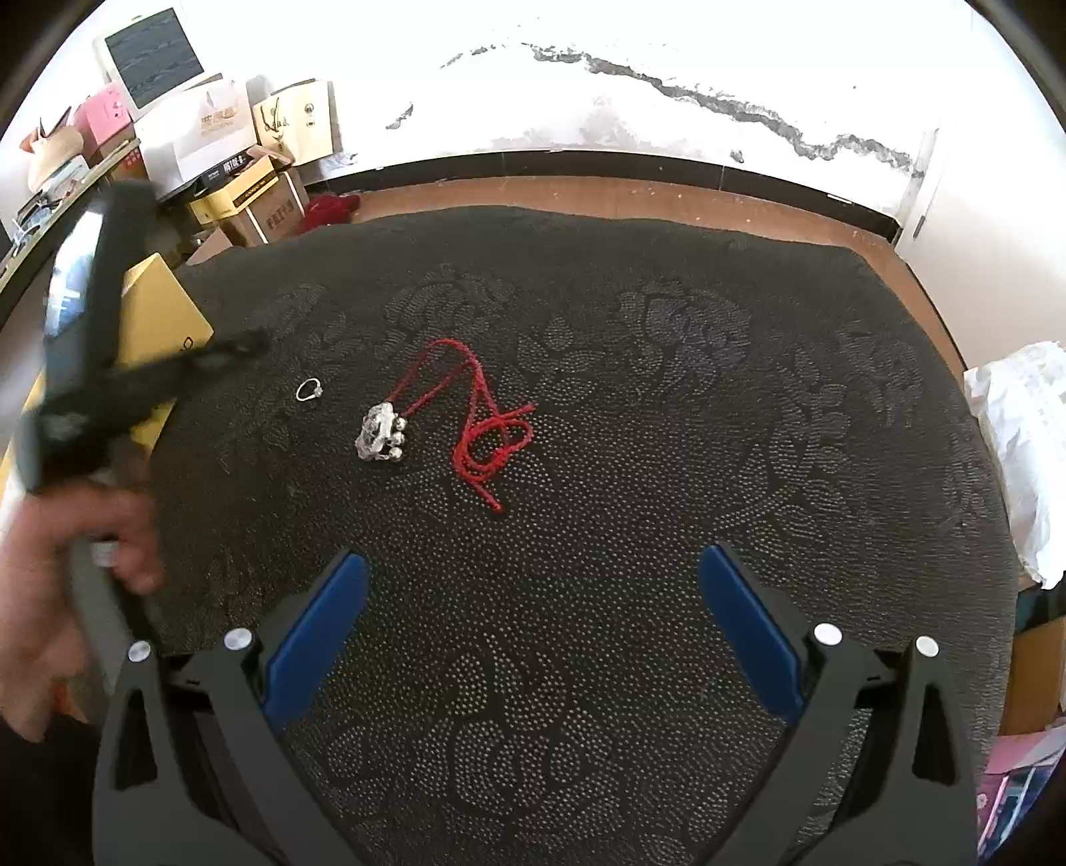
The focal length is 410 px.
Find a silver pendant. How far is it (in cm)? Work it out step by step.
Location: (379, 440)
Endpoints: (377, 459), (384, 402)
Apparent size = sqrt((384 - 377)**2 + (459 - 402)**2) = 57 px
Actual size ~ 3.1 cm
Depth = focal length * actual size / apparent size = 410 * 3.1 / 57 = 22.3 cm
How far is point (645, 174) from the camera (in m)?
1.203
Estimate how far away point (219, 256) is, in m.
0.406
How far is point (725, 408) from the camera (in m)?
0.210
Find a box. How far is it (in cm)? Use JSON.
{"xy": [272, 214], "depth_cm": 107.8}
